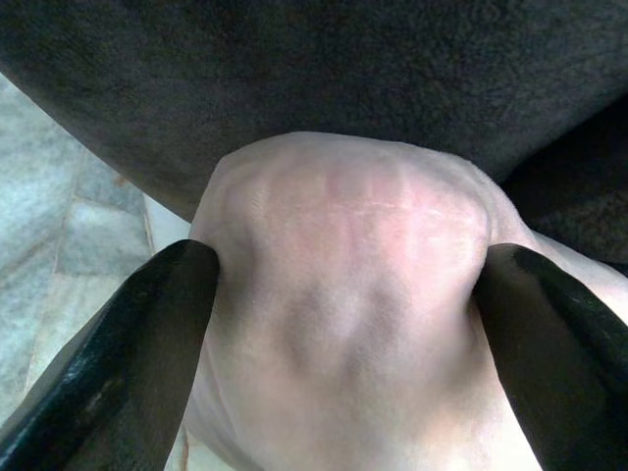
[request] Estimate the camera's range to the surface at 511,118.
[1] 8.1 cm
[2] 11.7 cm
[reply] [2] 11.7 cm
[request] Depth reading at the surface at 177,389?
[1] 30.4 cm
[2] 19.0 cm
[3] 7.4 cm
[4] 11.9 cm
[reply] [3] 7.4 cm
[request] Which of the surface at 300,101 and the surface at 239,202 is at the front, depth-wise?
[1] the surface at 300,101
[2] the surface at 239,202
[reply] [2] the surface at 239,202
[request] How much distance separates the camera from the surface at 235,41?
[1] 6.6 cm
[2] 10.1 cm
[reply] [2] 10.1 cm
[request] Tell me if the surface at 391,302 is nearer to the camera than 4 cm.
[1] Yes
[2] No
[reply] [2] No
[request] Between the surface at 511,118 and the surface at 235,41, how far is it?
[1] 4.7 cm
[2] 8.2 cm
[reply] [2] 8.2 cm
